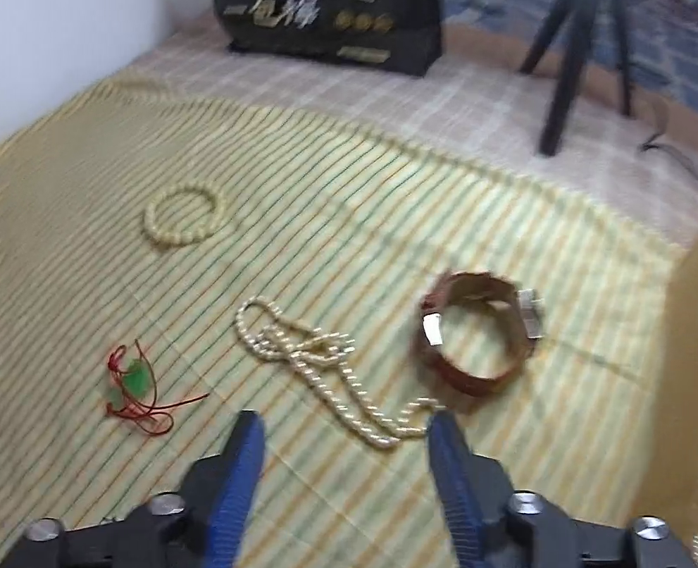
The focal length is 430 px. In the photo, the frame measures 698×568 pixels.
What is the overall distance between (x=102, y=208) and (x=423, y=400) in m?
0.255

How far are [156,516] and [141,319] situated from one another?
0.571ft

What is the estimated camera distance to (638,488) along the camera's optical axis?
5.69 inches

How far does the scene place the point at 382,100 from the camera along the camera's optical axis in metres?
0.332

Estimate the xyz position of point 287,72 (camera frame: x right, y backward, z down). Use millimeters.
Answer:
(-58, -376, -201)

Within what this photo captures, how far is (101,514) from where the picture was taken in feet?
0.519

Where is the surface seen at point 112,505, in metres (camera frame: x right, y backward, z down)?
(-0.111, -0.161, 0.102)

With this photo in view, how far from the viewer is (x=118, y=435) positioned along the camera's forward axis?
7.15 inches

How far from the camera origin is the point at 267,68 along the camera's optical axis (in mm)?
384

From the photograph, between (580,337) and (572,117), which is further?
(572,117)

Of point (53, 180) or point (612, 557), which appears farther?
point (53, 180)

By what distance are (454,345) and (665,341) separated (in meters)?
0.118

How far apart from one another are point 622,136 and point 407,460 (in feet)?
1.050

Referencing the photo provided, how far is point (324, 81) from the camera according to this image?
1.183 ft

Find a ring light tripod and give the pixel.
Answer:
[580,17]

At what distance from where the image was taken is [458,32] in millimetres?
427

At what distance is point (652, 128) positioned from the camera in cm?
31.2

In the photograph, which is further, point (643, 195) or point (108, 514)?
point (643, 195)
